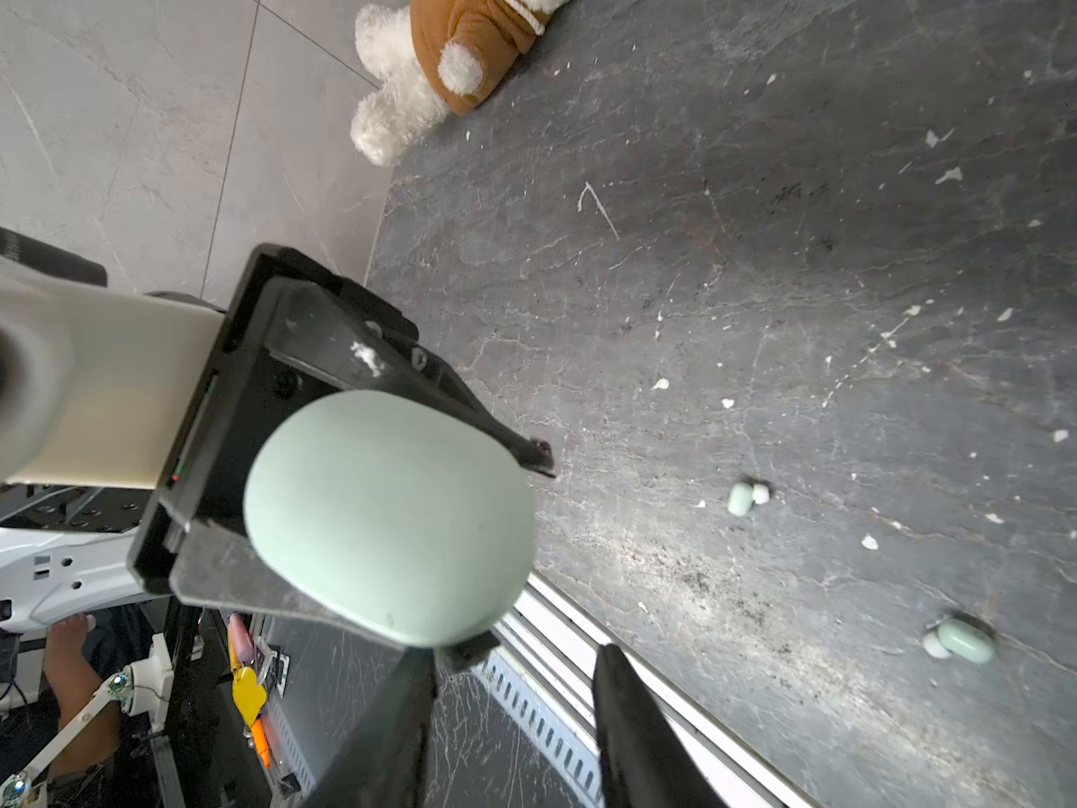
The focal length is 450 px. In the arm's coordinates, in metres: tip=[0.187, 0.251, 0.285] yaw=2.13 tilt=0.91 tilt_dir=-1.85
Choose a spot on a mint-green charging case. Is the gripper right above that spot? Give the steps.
Mint-green charging case: pixel (386, 518)
Going straight down, the gripper lands at: (778, 537)
Gap right in the image ≈ -0.013 m
Gap up in the image ≈ 0.028 m
Image right, in the arm's axes = (cos(yaw), sin(yaw)) = (cos(2.13), sin(2.13)) = (-0.531, 0.848)
Image up, in the arm's axes = (-sin(yaw), cos(yaw)) = (-0.848, -0.531)
Move = gap right · image right + gap up · image up = -0.013 · (-0.531, 0.848) + 0.028 · (-0.848, -0.531) = (-0.017, -0.026) m
New position = tip + move = (0.187, 0.251) + (-0.017, -0.026) = (0.170, 0.225) m
Distance to move = √((-0.017)² + (-0.026)²) = 0.031 m
Lined up (within 0.02 m)? 0.031 ≥ 0.02, so no
